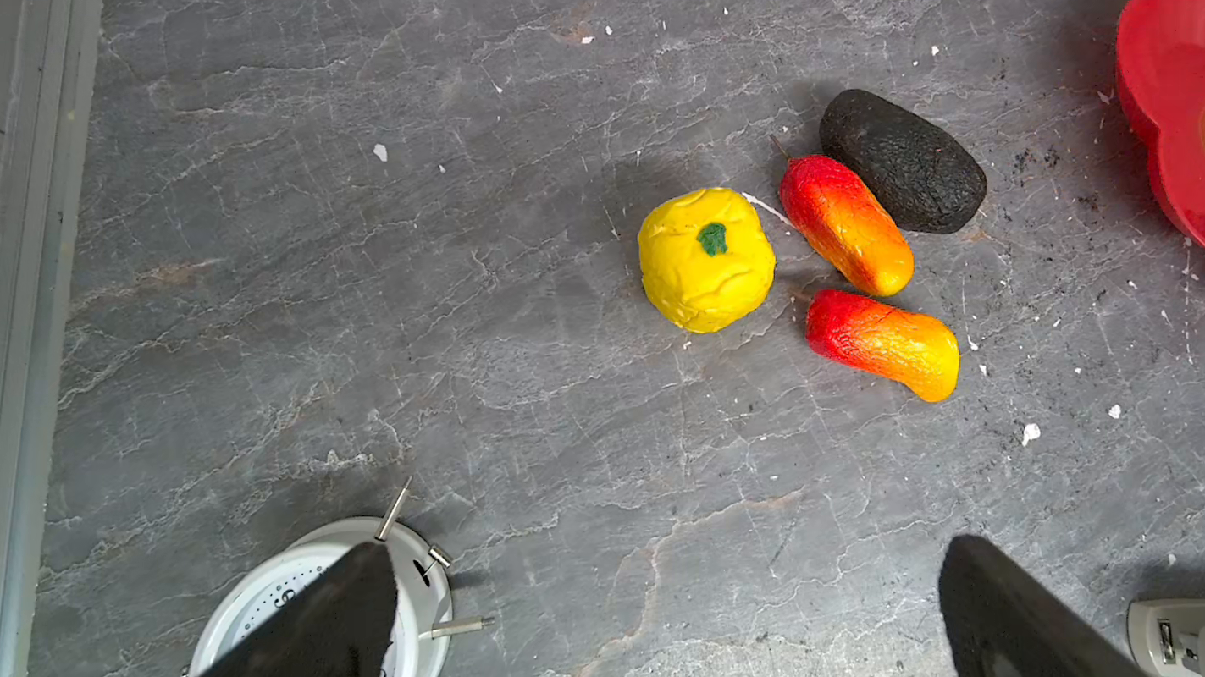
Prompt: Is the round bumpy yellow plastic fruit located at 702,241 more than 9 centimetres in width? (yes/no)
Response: no

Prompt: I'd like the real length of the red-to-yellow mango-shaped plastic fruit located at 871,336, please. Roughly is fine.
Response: 8 centimetres

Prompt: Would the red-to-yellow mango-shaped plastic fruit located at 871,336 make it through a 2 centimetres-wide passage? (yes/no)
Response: no

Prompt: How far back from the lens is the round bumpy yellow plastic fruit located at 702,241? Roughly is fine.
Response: 25 centimetres

